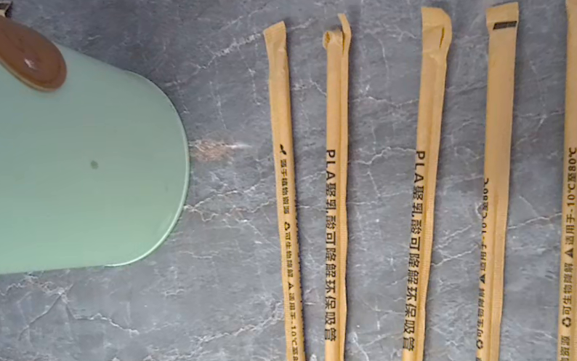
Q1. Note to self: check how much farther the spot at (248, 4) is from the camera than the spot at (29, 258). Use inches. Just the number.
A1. 2

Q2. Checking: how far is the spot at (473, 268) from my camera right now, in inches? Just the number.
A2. 8

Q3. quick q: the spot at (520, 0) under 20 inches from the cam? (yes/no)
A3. Yes.

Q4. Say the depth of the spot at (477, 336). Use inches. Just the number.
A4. 8

